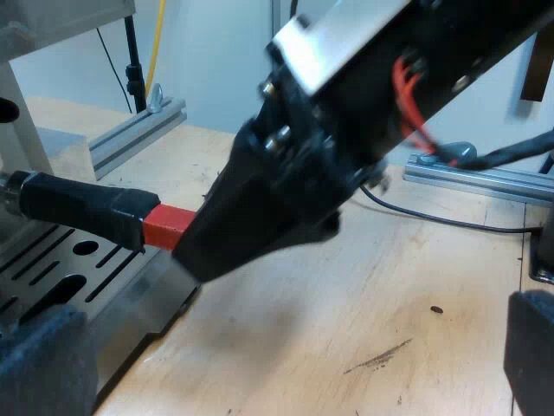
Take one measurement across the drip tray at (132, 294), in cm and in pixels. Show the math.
Real size ≈ 13.1 cm
Opposite edges: (10, 247), (153, 338)
Size in pixels = √((153 − 10)² + (338 − 247)²) = 169 px
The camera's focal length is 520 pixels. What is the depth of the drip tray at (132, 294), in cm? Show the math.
Depth = focal length × real size / size in pixels = 520 × 13.1 / 169 = 40.3 cm
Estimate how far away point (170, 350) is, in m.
0.398
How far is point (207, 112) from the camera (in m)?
1.423
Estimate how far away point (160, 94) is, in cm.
73.2
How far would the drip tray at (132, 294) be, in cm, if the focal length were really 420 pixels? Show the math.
Depth = focal length × real size / size in pixels = 420 × 13.1 / 169 = 32.6 cm
